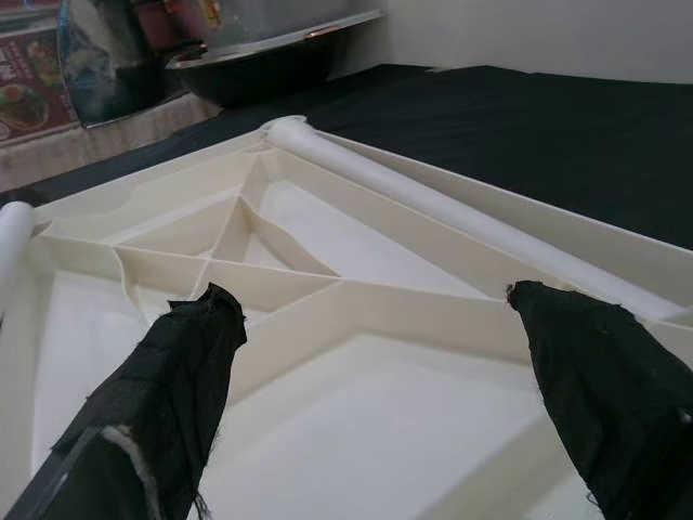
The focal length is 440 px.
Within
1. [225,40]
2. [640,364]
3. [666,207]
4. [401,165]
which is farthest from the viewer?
[225,40]

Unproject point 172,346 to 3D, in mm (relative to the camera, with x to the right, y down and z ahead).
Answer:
(-29, 14, 71)

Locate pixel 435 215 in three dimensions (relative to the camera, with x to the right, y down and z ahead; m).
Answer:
(0.051, -0.027, 0.263)

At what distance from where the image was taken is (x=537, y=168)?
349mm

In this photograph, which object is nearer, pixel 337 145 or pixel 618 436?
pixel 618 436

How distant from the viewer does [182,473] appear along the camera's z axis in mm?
71

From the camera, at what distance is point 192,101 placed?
1.01m

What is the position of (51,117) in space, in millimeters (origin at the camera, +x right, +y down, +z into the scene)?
(-637, -307, 941)

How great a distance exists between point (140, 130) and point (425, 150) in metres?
0.80

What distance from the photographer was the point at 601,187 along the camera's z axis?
11.96 inches

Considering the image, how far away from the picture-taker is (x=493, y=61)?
64.8 centimetres

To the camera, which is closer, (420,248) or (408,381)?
(408,381)

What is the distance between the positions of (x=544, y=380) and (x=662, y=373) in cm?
3.0

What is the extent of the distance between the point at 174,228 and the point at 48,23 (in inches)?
33.32

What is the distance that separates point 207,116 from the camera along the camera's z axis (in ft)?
3.38

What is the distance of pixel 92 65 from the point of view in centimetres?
93.4

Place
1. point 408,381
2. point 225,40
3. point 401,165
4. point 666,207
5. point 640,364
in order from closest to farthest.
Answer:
1. point 640,364
2. point 408,381
3. point 666,207
4. point 401,165
5. point 225,40

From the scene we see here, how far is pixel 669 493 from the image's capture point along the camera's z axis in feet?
0.20

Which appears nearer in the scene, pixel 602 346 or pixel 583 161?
pixel 602 346

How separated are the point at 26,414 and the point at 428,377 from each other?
0.19 metres

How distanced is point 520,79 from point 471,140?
21.8 cm

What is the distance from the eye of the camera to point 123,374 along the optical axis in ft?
0.22
